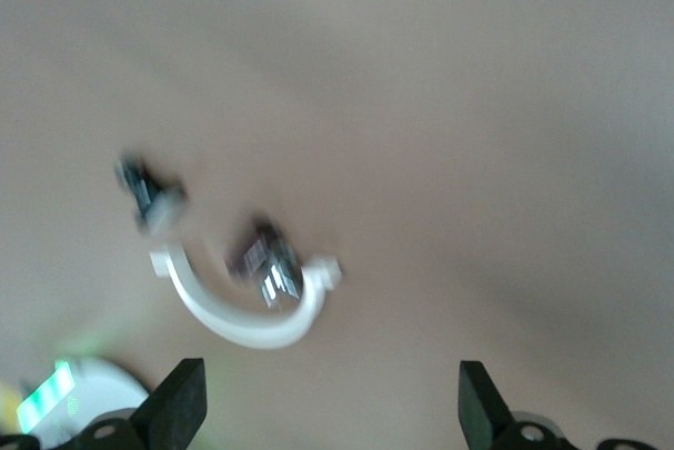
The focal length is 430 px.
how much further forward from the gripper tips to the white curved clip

28.0 cm

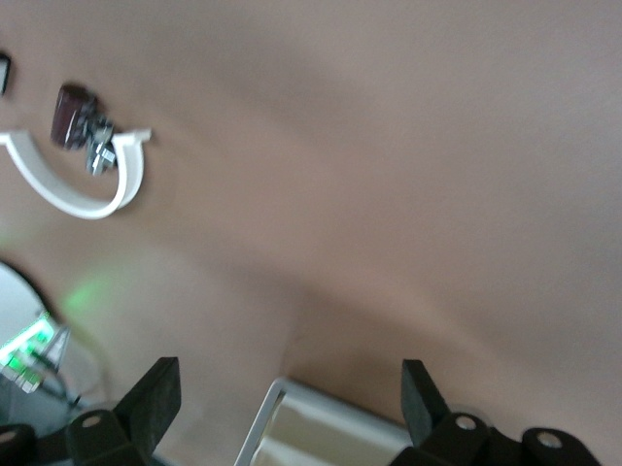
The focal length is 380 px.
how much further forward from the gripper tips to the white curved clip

26.3 cm

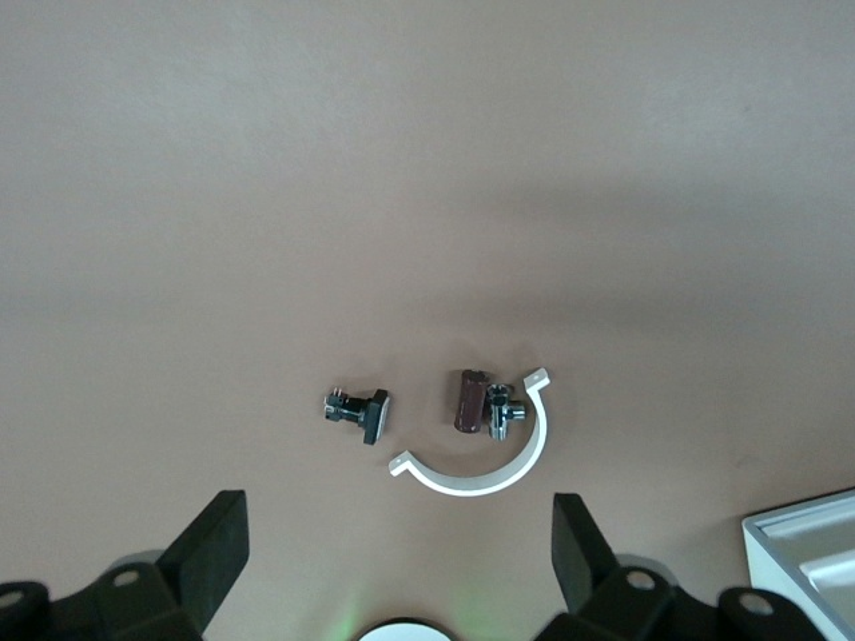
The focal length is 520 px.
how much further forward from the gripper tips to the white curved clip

39.9 cm

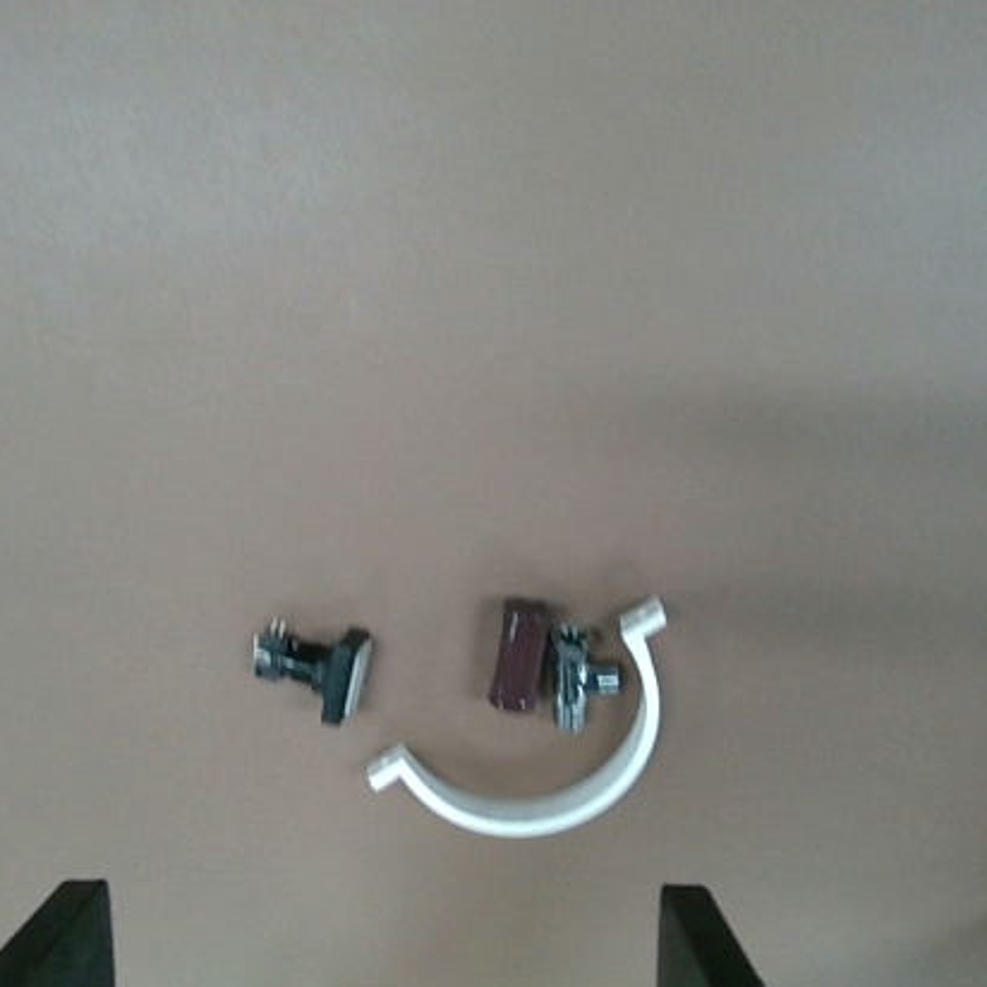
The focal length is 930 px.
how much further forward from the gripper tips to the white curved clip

38.2 cm

